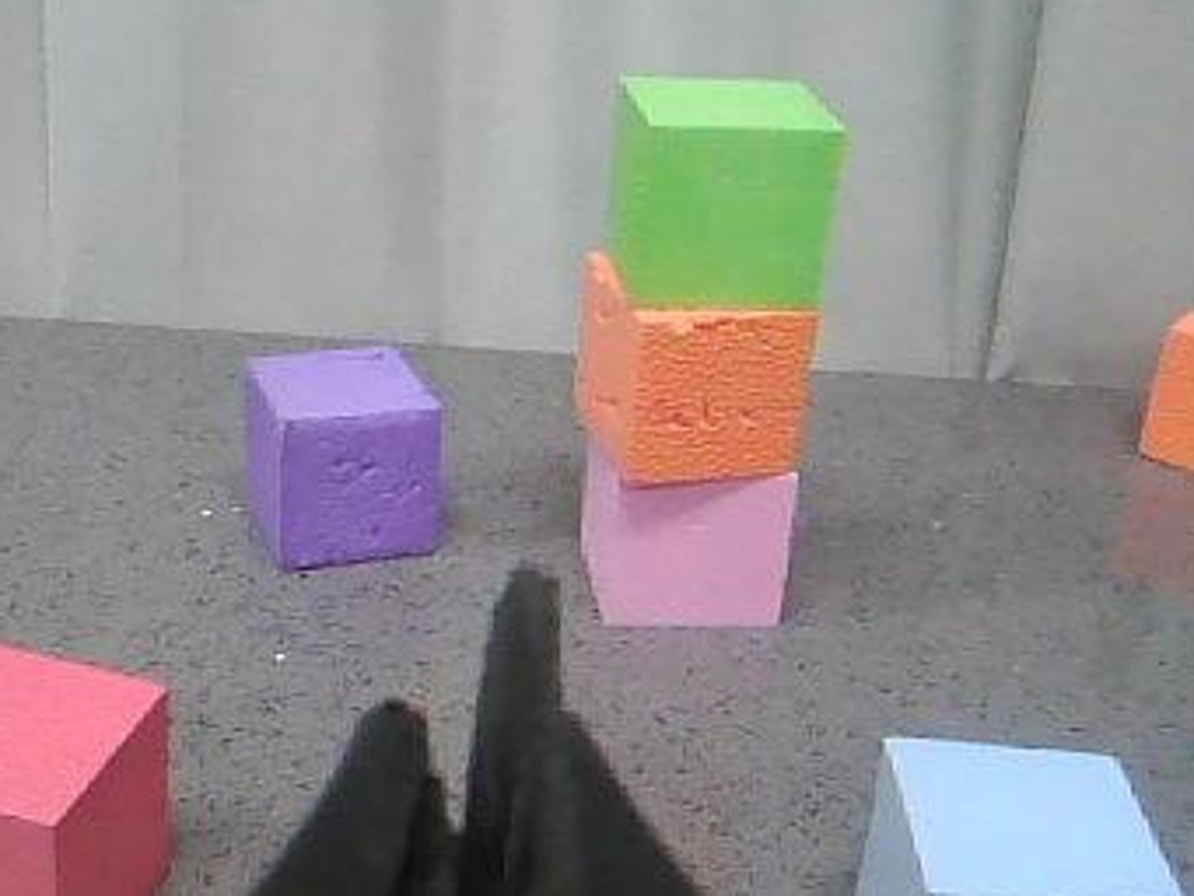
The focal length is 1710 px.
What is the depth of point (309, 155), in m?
0.78
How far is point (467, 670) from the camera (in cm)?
56.2
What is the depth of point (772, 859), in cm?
48.6
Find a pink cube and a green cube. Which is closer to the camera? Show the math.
Pink cube: at (1, 796), depth ≈ 39.6 cm
Green cube: at (723, 183), depth ≈ 52.5 cm
Comparison: 39.6 < 52.5
Closer: pink cube
